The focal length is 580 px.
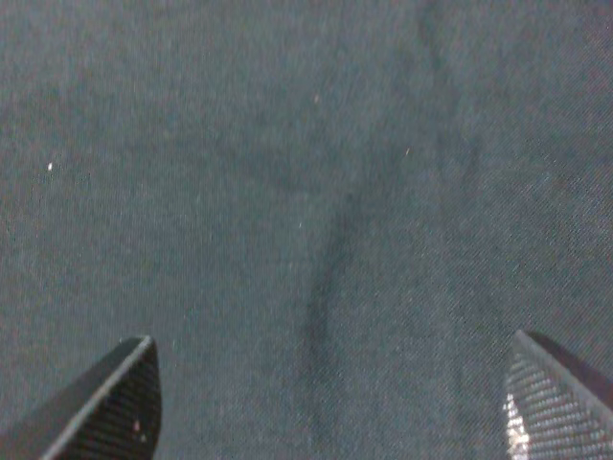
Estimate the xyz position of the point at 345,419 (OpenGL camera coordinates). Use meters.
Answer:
(0.018, -0.102, -0.321)

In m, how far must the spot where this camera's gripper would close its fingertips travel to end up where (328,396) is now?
0.209

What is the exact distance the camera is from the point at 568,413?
0.318 feet

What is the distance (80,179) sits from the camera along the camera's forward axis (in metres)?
0.353

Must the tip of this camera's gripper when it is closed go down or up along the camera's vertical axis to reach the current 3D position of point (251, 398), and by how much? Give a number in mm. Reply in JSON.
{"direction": "down", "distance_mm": 60}

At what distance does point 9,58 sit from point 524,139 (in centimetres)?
33.2

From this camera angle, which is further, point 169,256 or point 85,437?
point 169,256

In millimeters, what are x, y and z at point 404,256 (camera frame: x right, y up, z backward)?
(56, -14, -350)

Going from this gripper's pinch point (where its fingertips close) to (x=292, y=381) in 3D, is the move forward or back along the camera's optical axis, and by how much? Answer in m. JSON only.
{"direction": "forward", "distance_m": 0.201}

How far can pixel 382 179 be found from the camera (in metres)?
0.363

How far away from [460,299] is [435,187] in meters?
0.071

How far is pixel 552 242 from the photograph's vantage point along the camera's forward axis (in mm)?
357

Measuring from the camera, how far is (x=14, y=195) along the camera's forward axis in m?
0.348

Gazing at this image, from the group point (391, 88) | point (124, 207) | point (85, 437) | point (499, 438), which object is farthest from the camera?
point (391, 88)

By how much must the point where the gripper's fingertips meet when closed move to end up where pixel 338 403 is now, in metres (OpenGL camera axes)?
(0.011, -0.064, -0.199)

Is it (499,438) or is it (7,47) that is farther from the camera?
(7,47)

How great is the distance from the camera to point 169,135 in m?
0.363

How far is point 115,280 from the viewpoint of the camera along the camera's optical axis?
337 millimetres

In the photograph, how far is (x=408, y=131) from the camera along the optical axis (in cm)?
37.3

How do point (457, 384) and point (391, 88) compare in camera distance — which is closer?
point (457, 384)

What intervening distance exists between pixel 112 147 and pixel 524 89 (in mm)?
267

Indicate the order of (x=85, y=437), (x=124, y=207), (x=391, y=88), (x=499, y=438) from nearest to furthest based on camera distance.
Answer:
(x=85, y=437) → (x=499, y=438) → (x=124, y=207) → (x=391, y=88)

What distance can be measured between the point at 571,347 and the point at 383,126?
0.567 feet

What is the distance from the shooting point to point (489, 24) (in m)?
0.397

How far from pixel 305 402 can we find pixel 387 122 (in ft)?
0.592

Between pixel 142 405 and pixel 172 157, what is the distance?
0.873 ft

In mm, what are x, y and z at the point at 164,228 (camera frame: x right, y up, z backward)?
(-88, 3, -347)
